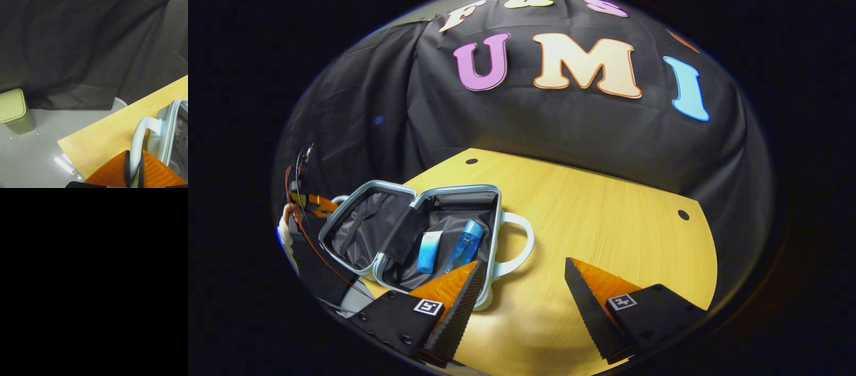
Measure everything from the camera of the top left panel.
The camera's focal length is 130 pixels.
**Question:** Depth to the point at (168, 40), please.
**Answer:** 57.7 centimeters.

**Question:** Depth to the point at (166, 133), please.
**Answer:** 16.0 centimeters.

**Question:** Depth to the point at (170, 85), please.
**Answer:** 37.5 centimeters.

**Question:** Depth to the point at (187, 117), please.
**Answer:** 22.7 centimeters.

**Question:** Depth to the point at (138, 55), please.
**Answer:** 72.9 centimeters.

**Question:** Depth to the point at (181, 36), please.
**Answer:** 51.0 centimeters.

